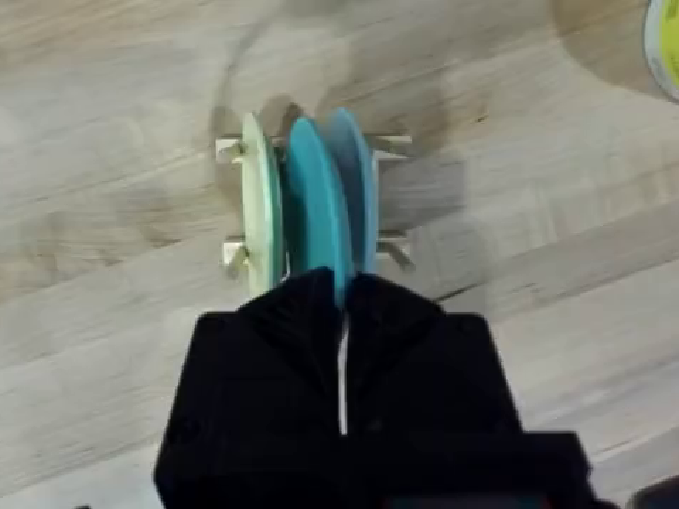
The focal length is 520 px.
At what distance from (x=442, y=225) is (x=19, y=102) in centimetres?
28.9

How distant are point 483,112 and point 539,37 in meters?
0.061

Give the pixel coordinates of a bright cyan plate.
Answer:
[311, 191]

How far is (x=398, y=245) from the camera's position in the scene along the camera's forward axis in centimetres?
35.7

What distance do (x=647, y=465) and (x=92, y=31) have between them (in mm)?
528

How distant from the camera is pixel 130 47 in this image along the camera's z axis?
323mm

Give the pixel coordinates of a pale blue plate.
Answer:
(360, 178)

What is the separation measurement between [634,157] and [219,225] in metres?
0.297

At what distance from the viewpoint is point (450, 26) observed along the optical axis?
337 mm

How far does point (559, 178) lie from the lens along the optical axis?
14.48 inches

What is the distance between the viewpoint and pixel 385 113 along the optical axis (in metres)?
0.346

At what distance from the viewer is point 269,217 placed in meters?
0.229

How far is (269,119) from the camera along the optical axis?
1.117ft

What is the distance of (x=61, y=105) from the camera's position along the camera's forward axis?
32.7 cm

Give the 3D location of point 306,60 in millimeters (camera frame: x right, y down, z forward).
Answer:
(-22, -126, 334)

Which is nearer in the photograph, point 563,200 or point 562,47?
point 562,47

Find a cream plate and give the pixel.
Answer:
[256, 198]

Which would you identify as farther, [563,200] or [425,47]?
[563,200]

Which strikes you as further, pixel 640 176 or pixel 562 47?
pixel 640 176

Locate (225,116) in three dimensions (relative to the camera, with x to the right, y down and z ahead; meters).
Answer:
(-0.075, -0.091, 0.338)
